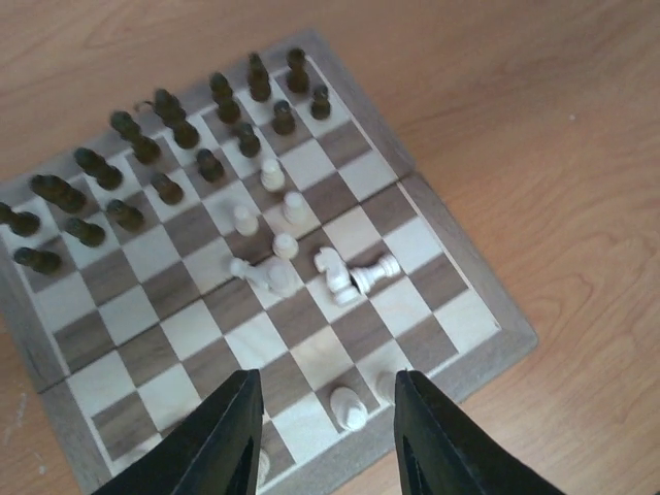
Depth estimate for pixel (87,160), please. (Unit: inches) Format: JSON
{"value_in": 9.6}
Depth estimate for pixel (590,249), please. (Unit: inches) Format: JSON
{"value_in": 12.0}
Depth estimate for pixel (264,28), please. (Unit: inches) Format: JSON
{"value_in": 13.4}
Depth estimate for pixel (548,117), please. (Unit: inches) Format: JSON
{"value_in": 13.0}
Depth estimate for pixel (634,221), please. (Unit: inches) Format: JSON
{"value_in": 12.2}
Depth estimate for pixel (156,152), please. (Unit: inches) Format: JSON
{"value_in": 11.0}
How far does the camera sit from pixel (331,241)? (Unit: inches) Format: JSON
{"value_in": 10.7}
